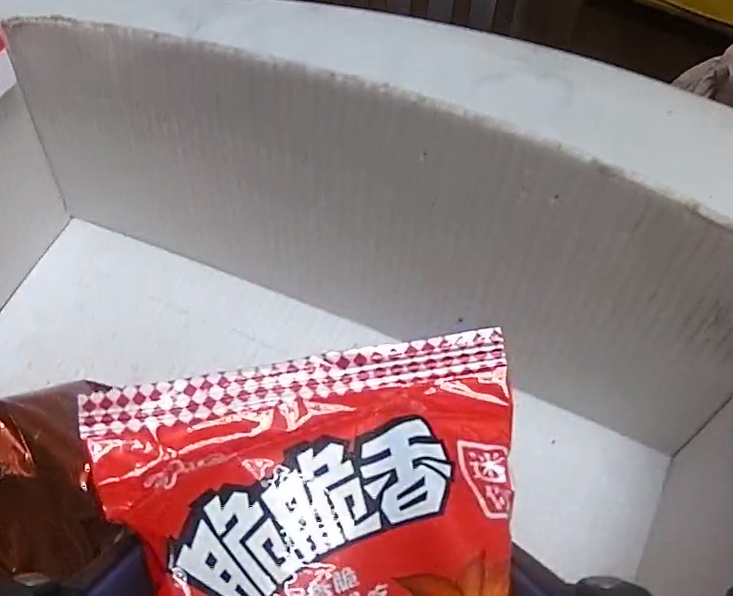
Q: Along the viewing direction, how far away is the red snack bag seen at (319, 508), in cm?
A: 12.4 centimetres
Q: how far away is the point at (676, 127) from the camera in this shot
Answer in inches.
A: 13.6 inches
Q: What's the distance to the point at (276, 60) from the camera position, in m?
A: 0.187 metres
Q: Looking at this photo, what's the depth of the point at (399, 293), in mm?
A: 236 millimetres
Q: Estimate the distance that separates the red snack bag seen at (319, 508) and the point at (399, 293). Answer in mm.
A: 121 millimetres
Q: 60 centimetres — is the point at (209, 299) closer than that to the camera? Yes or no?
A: yes
